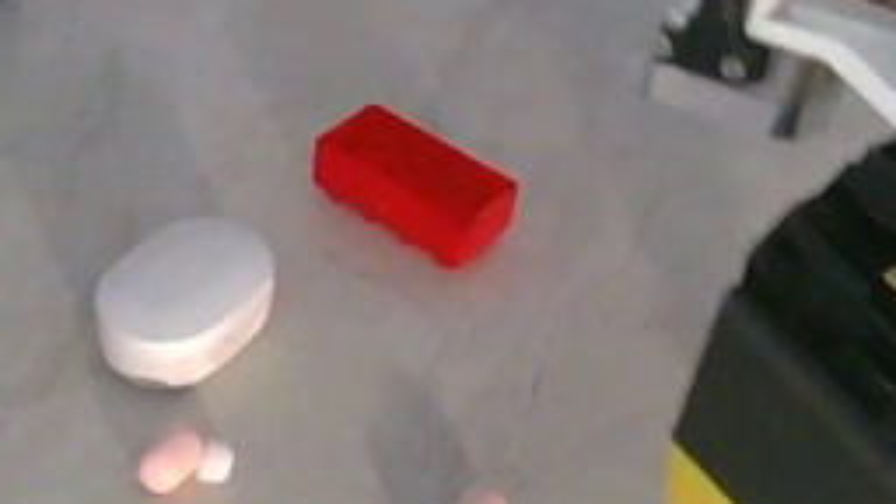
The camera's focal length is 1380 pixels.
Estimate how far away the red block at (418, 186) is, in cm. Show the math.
Actual size ≈ 6.6 cm
Edge pixels: (330, 134), (499, 234)
Size in pixels = sqrt((499 - 330)^2 + (234 - 134)^2) = 196 px
Distance = focal length * actual size / size in pixels = 1380 * 6.6 / 196 = 46.5 cm
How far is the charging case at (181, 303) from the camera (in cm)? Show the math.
Actual size ≈ 6.1 cm
Edge pixels: (107, 363), (263, 238)
Size in pixels = sqrt((263 - 107)^2 + (363 - 238)^2) = 200 px
Distance = focal length * actual size / size in pixels = 1380 * 6.1 / 200 = 42.1 cm
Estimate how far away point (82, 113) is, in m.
0.496
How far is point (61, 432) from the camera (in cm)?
39.0
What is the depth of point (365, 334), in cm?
43.4
